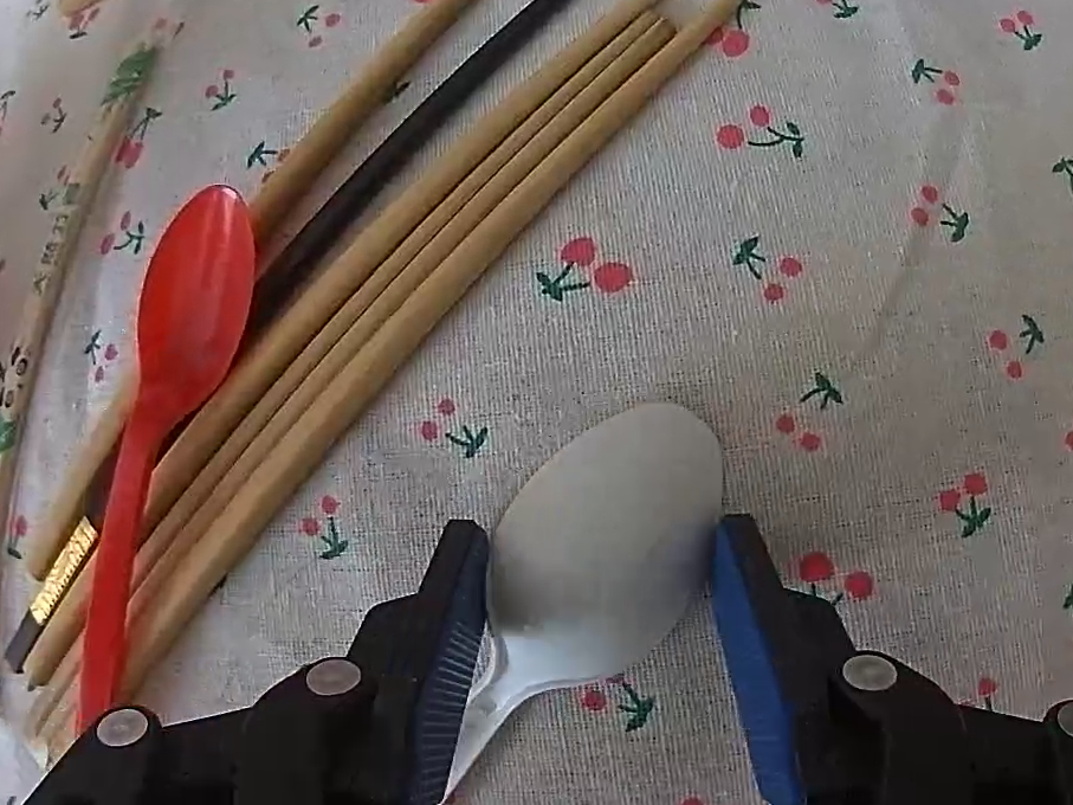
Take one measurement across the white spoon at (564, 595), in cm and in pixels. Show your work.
Actual span ≈ 3.3 cm
Endpoints: (496, 526), (632, 663)
Apparent span = √((632 - 496)² + (663 - 526)²) = 193 px
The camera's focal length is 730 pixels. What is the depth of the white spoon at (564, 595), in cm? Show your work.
Depth = focal length × actual span / apparent span = 730 × 3.3 / 193 = 12.5 cm
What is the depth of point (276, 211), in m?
0.144
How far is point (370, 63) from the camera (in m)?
0.152
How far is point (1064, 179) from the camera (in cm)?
13.2
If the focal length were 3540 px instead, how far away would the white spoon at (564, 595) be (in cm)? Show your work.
Depth = focal length × actual span / apparent span = 3540 × 3.3 / 193 = 60.5 cm
